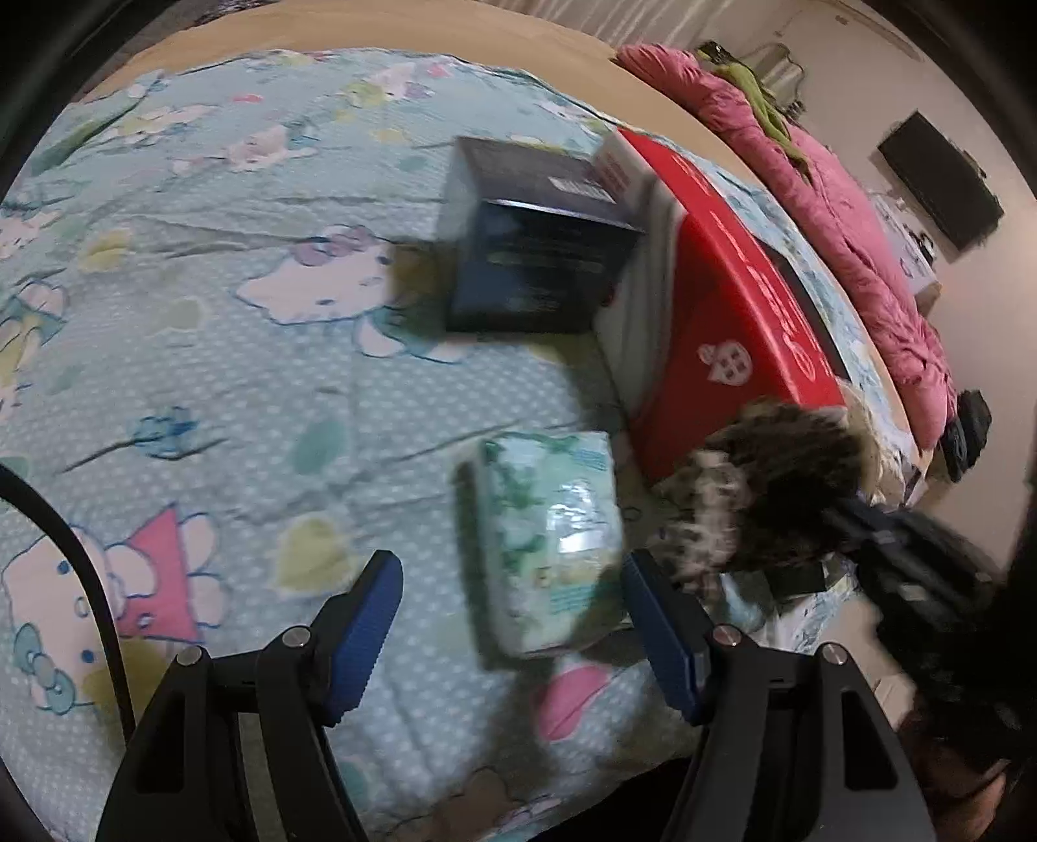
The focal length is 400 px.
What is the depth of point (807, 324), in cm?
14.2
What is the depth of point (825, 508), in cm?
10.2
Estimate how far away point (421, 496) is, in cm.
13.8
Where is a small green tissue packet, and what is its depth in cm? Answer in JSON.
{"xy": [549, 513], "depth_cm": 12.3}
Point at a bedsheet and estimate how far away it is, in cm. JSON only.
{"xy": [235, 390], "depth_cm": 12.0}
